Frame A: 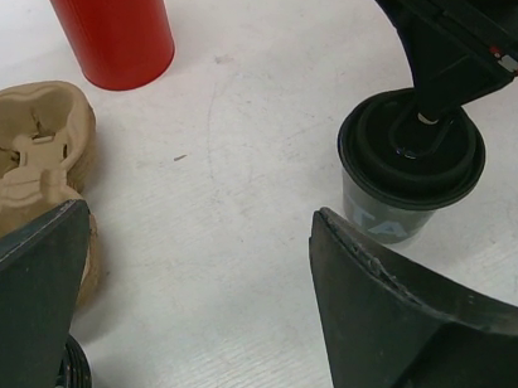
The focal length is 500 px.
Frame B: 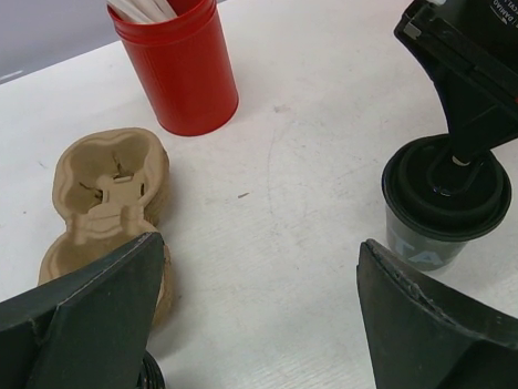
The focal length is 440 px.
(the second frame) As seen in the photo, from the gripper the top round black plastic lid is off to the right.
